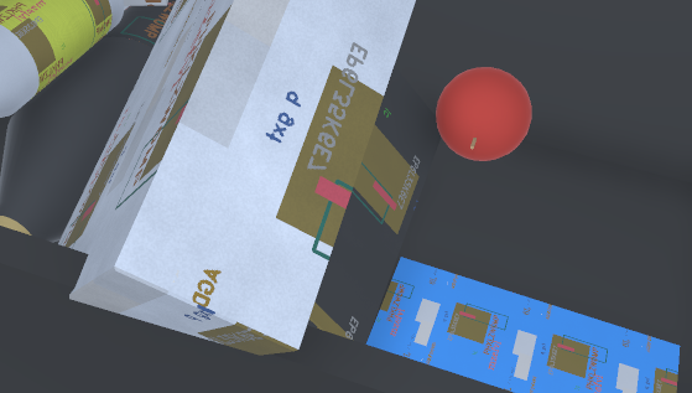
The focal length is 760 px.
From this vantage point, how far off is the bottle at <11, 50>?
It's 38.3 cm away.
What's the 3D distance the surface at <145, 289> to the bottle at <11, 50>?
I get 23.8 cm.
What's the length of the vector from the surface at <581, 350> to the surface at <139, 327>?
Estimated: 31.6 cm.
